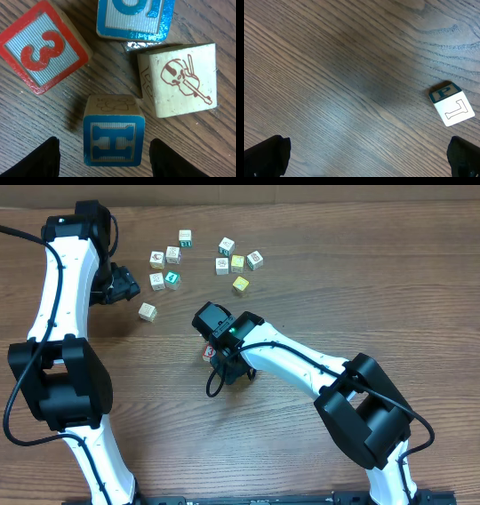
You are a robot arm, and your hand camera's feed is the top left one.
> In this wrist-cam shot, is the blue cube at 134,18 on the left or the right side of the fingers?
Should be right.
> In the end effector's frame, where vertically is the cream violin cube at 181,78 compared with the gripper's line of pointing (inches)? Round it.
Estimate: 2 inches up.
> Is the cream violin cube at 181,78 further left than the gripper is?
No
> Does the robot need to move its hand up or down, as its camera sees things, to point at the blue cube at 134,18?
The gripper should go up.
